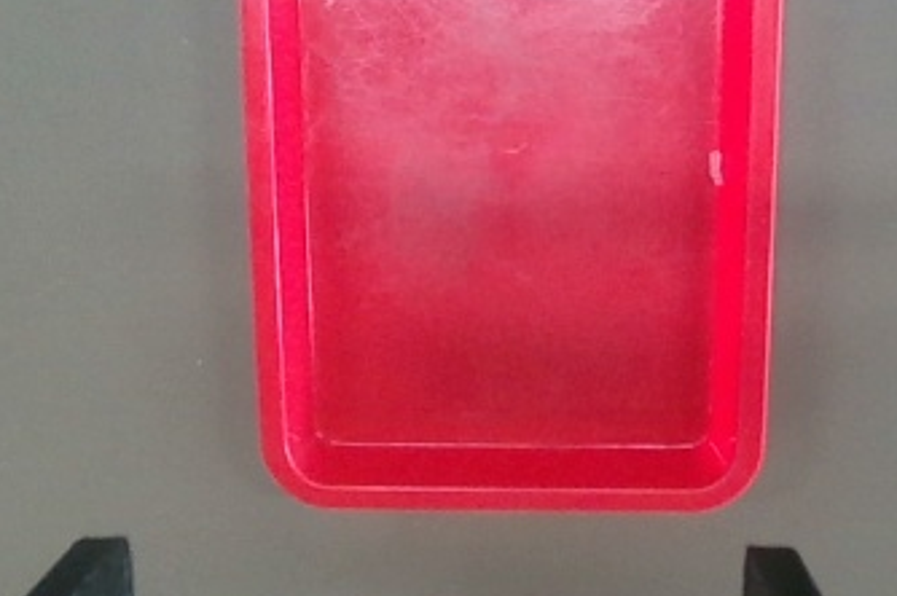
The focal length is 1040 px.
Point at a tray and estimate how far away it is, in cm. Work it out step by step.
Position in the image: (514, 84)
Edges: (251, 183), (774, 183)
Apparent size = 774 - 251 = 523 px
Real size ~ 26.5 cm
Depth = focal length * real size / apparent size = 1040 * 26.5 / 523 = 52.7 cm
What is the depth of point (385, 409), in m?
0.58
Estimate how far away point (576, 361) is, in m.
0.57
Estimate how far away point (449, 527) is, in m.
0.59
